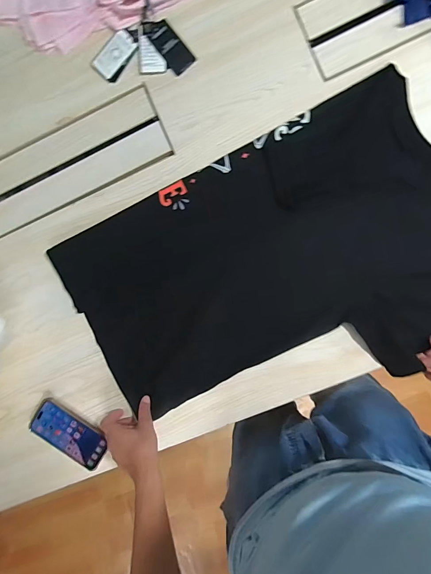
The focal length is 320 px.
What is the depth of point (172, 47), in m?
0.612
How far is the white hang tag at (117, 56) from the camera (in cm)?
62.2
